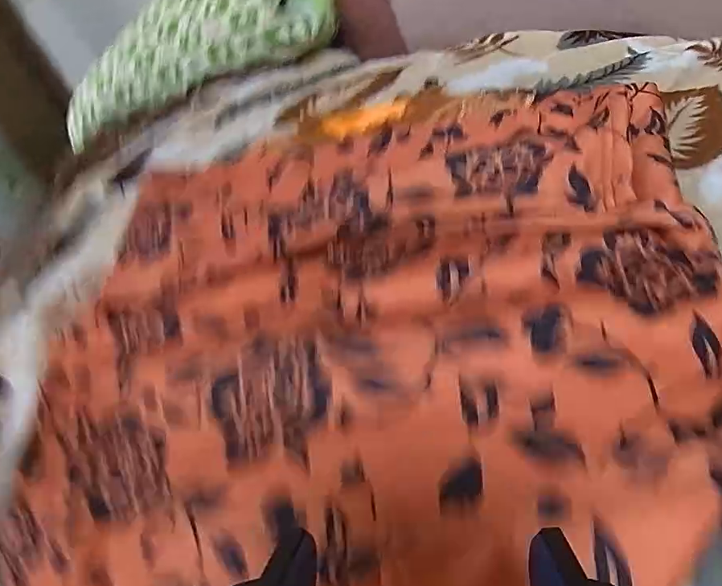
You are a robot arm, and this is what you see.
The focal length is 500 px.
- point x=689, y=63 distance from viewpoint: 40 centimeters
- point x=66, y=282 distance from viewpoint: 53 centimeters
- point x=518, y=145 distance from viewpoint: 33 centimeters
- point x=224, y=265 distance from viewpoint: 36 centimeters
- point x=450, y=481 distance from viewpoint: 19 centimeters
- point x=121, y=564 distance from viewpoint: 21 centimeters
